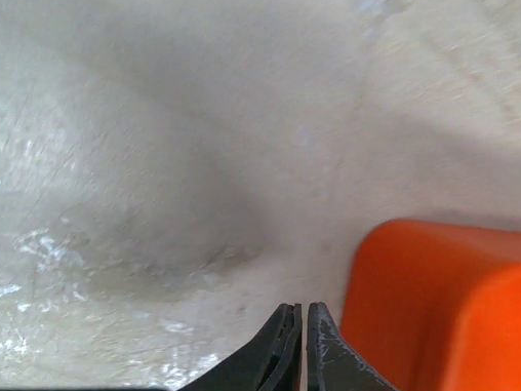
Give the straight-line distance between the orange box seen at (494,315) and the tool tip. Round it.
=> Close to 6 cm.
